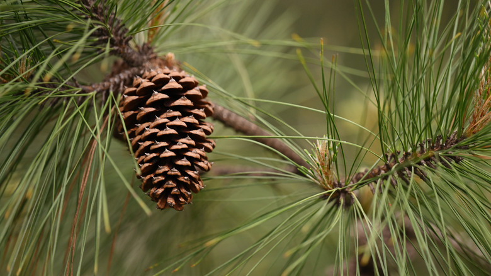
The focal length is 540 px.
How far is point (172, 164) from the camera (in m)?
0.373
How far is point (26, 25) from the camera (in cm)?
37.4
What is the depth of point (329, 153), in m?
0.392
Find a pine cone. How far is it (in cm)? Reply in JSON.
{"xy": [168, 134], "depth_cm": 37.7}
